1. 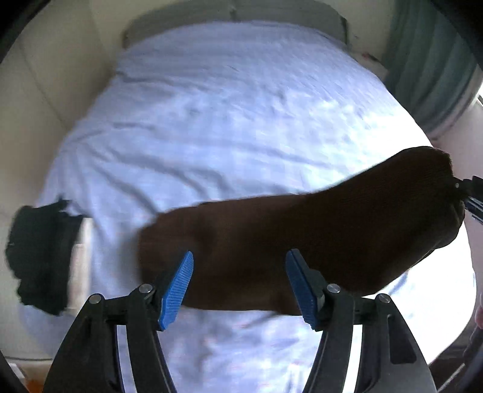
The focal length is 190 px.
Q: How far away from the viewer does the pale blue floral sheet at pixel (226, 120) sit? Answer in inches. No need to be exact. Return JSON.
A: {"result_in": 16}
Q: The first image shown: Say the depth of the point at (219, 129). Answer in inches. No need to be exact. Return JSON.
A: {"result_in": 16}
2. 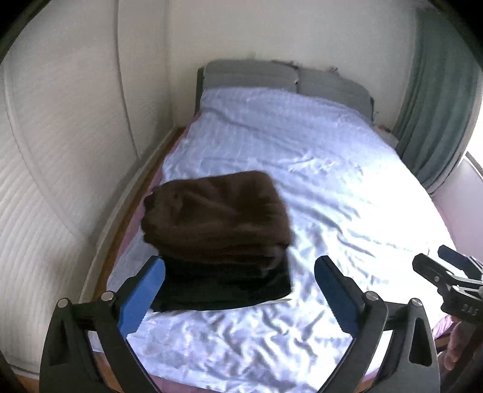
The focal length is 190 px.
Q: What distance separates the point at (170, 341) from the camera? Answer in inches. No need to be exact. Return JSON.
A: {"result_in": 13}
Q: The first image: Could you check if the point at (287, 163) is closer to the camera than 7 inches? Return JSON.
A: {"result": false}
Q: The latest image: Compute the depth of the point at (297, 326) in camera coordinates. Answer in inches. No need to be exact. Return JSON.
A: {"result_in": 14}
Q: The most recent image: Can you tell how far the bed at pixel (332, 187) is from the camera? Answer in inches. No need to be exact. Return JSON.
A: {"result_in": 26}
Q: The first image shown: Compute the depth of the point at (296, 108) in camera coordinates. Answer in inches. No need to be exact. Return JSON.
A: {"result_in": 17}
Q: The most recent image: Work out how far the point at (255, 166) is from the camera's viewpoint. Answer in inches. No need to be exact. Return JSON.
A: {"result_in": 29}
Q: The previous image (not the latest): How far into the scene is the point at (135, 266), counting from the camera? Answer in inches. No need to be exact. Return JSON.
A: {"result_in": 11}
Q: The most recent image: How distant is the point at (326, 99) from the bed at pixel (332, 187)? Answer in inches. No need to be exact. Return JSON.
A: {"result_in": 49}
